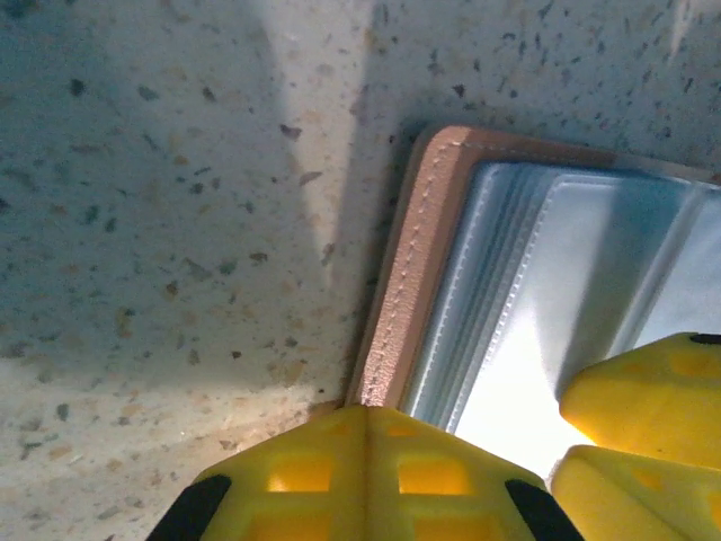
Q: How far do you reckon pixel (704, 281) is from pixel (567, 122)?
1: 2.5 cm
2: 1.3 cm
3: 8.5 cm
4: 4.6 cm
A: 3
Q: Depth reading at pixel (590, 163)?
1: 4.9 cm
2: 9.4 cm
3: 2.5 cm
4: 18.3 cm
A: 2
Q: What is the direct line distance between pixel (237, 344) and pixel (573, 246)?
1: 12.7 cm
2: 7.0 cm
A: 2
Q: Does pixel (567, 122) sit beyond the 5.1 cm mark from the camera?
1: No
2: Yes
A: 2
